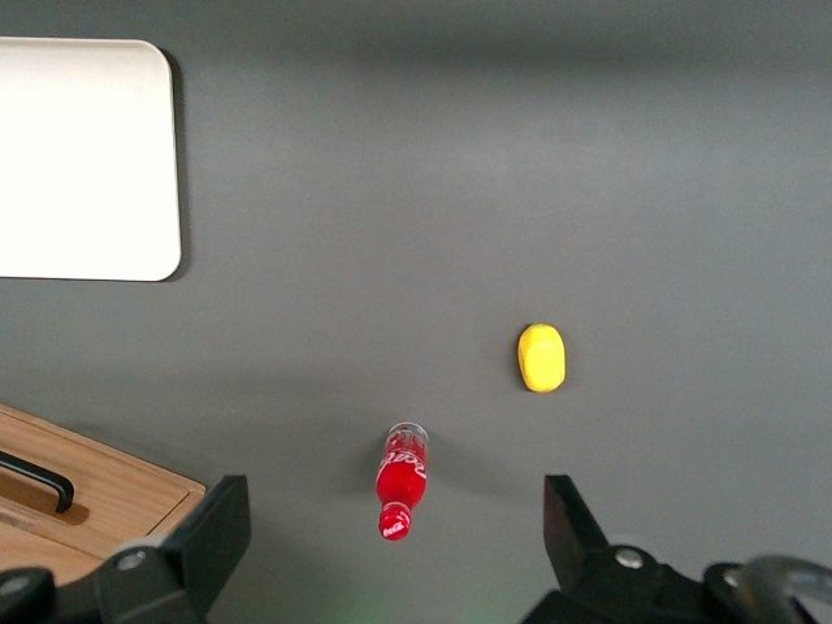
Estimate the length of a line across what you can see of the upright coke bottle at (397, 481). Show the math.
Physical span: about 5.4 cm
Endpoints: (376, 480), (426, 483)
Span in the image = sqrt((426 - 376)^2 + (483 - 480)^2) = 50 px
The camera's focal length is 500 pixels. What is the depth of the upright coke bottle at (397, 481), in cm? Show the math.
Depth = focal length * physical span / span in the image = 500 * 5.4 / 50 = 54.0 cm
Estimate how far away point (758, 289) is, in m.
0.593
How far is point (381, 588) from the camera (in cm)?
66.4
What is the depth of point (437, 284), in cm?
59.7
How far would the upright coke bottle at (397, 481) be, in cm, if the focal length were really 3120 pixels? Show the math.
Depth = focal length * physical span / span in the image = 3120 * 5.4 / 50 = 337.0 cm
